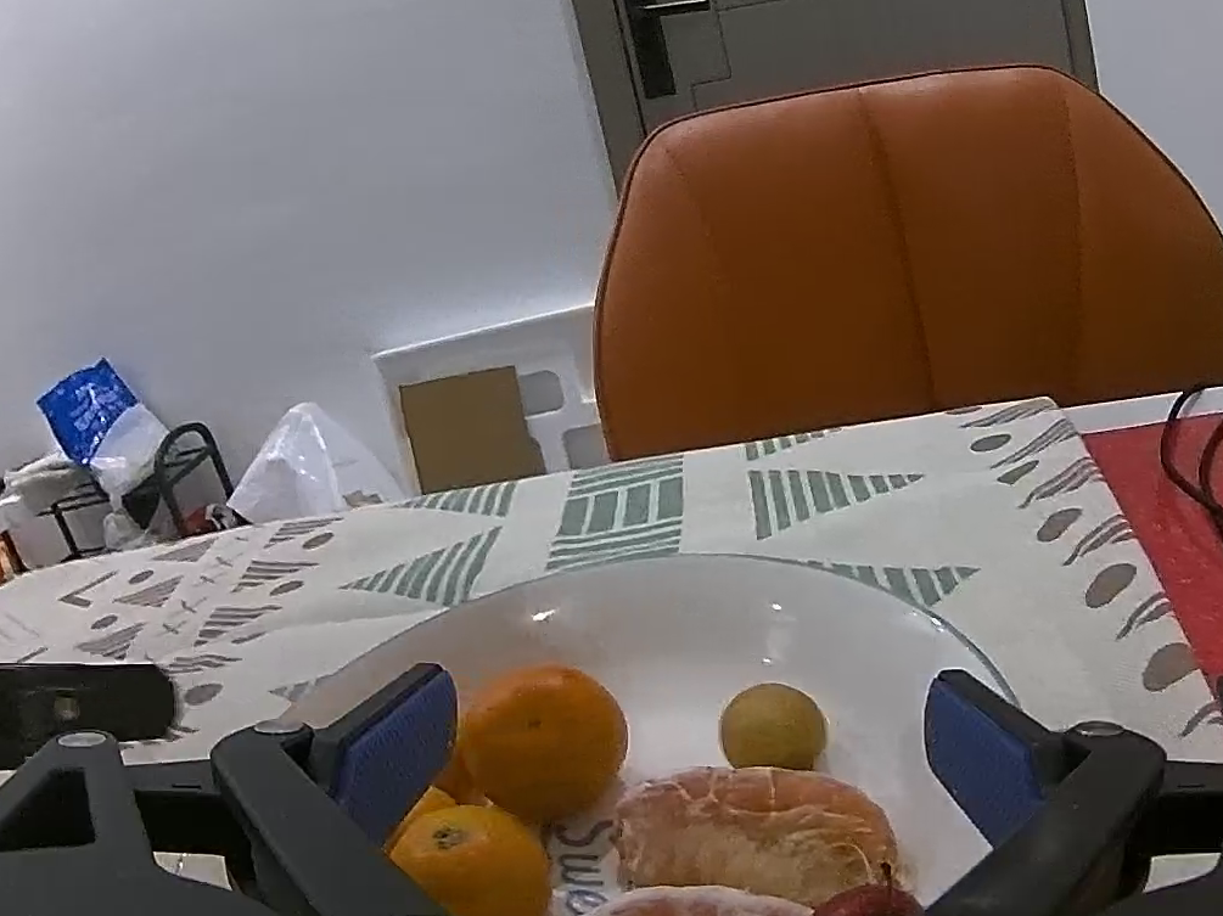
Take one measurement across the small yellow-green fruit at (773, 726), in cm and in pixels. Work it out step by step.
Actual size ≈ 2.8 cm
Edges: (718, 724), (827, 729)
Size in the image = √((827 - 718)² + (729 - 724)²) = 109 px
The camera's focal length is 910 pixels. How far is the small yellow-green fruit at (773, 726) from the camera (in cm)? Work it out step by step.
Depth = focal length × actual size / size in the image = 910 × 2.8 / 109 = 23.4 cm
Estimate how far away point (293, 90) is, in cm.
150.2
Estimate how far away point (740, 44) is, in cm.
143.6
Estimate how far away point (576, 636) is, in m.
0.271
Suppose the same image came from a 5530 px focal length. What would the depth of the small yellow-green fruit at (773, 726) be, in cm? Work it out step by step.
Depth = focal length × actual size / size in the image = 5530 × 2.8 / 109 = 142.1 cm
